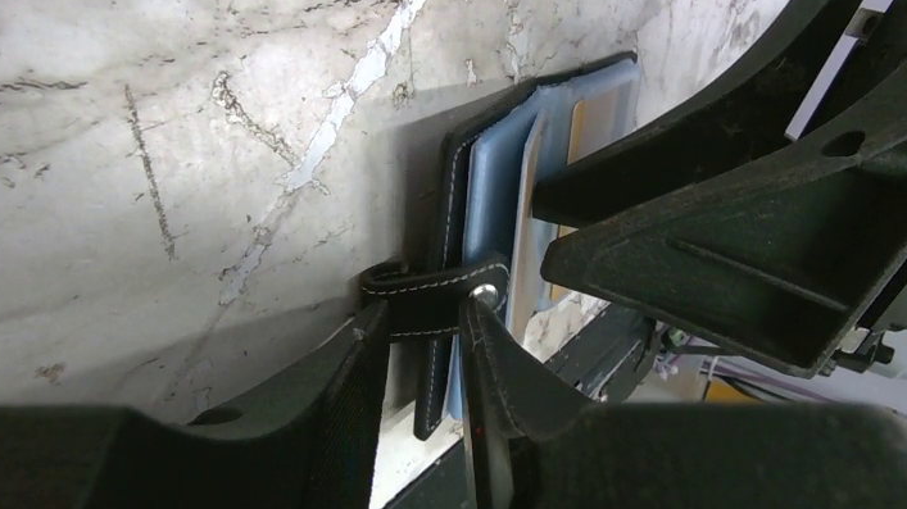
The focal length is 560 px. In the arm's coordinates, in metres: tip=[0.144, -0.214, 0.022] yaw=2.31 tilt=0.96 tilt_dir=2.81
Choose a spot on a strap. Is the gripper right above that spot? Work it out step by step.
Strap: at (423, 296)
Spot straight below the gripper: (423, 309)
Offset right in the picture ~ 0.001 m
Offset up in the picture ~ 0.003 m
Picture right, in the arm's axes = (cos(yaw), sin(yaw)) = (cos(2.31), sin(2.31)) = (-0.674, 0.739)
Picture up, in the arm's axes = (-sin(yaw), cos(yaw)) = (-0.739, -0.674)
Move = offset right * picture right + offset up * picture up = 0.001 * (-0.674, 0.739) + 0.003 * (-0.739, -0.674) = (-0.003, -0.001) m
Target = tip + move = (0.144, -0.214) + (-0.003, -0.001) = (0.141, -0.215) m
Distance to move = sqrt((-0.003)**2 + (-0.001)**2) = 0.003 m
Lined up (within 0.02 m)? 0.003 < 0.02, so yes
